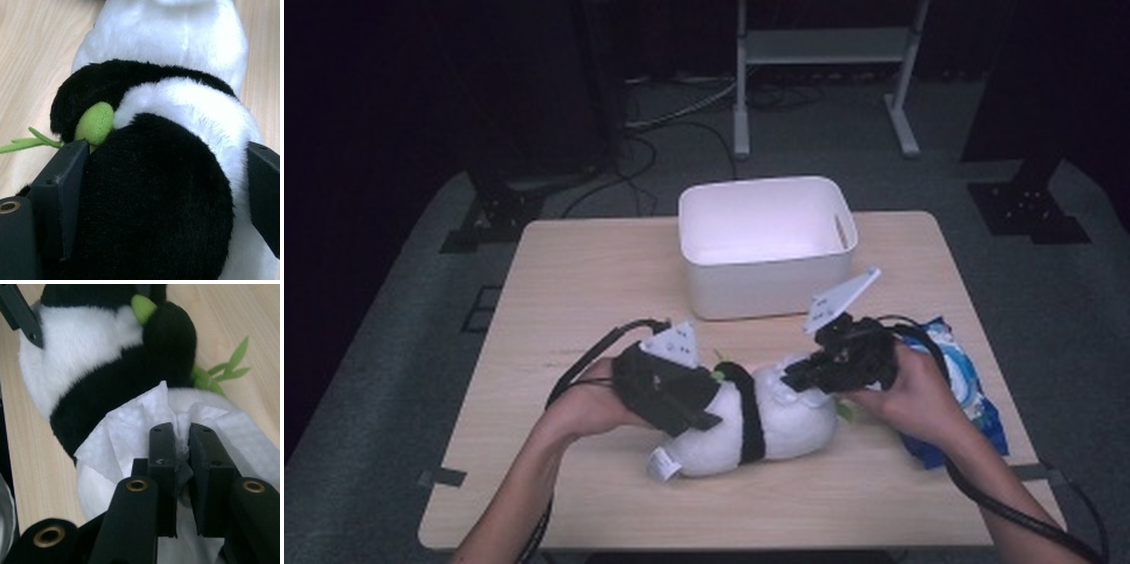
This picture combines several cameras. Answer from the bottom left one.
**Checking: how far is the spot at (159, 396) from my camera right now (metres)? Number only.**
0.109

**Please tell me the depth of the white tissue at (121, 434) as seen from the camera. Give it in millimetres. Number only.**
106

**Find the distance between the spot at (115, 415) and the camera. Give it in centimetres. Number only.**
10.9

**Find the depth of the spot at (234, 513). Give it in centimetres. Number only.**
6.3

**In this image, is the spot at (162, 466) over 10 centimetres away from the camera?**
no

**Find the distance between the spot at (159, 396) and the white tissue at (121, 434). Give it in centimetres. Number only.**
2.2

